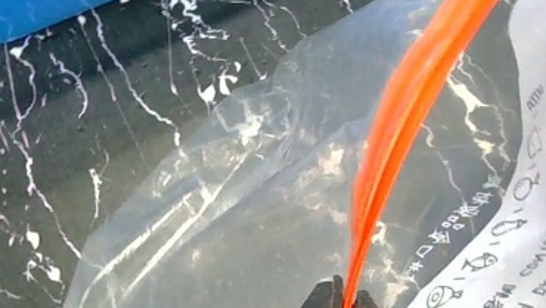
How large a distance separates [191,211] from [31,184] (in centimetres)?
8.6

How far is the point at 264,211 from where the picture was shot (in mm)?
367

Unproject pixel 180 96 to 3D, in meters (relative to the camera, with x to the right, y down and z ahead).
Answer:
(-0.051, -0.032, 0.382)

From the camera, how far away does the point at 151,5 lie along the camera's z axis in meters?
0.394

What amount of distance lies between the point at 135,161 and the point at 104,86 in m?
0.047

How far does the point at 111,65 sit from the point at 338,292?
277 millimetres

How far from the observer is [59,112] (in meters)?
0.374

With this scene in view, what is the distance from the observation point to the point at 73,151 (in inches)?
14.53

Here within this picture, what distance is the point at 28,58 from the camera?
381 mm

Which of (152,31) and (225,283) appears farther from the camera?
(152,31)

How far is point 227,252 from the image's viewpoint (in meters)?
0.361

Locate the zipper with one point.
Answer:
(403,117)

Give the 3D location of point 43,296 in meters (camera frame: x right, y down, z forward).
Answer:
(-0.120, 0.077, 0.348)

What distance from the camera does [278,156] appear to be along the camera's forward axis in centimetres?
37.6

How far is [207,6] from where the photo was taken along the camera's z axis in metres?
0.397

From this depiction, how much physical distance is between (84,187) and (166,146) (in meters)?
0.049
